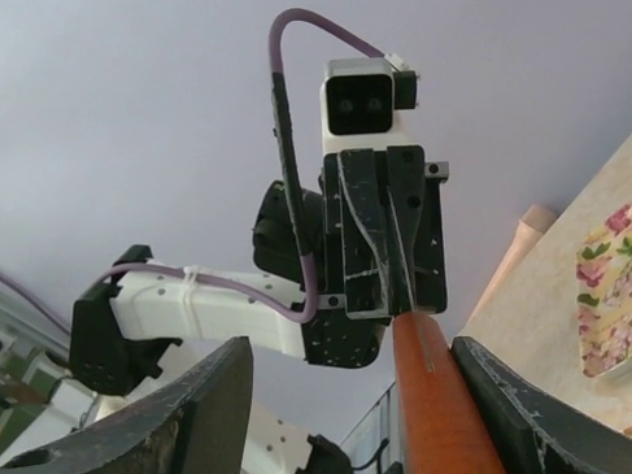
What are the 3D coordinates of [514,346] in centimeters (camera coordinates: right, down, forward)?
(24.0, 13.1, 65.0)

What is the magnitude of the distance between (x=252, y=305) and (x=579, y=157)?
55.5cm

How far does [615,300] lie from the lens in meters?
0.52

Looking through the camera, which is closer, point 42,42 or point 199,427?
point 199,427

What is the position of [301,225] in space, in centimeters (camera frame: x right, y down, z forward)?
(-0.9, -0.8, 40.8)

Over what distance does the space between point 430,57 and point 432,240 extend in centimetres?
51.0

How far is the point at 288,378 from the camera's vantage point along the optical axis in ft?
3.13

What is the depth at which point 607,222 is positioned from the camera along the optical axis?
0.59 meters

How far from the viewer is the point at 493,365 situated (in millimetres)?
116

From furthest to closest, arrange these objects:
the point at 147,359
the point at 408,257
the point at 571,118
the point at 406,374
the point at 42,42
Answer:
1. the point at 42,42
2. the point at 571,118
3. the point at 147,359
4. the point at 408,257
5. the point at 406,374

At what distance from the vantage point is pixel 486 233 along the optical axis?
0.83 metres

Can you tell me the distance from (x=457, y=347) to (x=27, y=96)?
88.1cm

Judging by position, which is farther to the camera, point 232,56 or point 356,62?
point 232,56

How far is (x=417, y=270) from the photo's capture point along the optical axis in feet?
1.05

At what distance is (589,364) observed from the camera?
0.48m

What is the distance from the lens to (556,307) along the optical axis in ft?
2.03

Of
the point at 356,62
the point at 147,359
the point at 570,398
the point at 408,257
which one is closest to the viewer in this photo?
the point at 408,257

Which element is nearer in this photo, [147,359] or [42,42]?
[147,359]

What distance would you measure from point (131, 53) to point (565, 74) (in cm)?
60.2

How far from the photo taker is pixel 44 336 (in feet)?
3.09

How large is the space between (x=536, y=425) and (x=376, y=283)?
0.757 ft

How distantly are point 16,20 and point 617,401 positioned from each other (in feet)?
2.90

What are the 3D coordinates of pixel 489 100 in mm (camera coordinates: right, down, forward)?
(245, -190, 778)
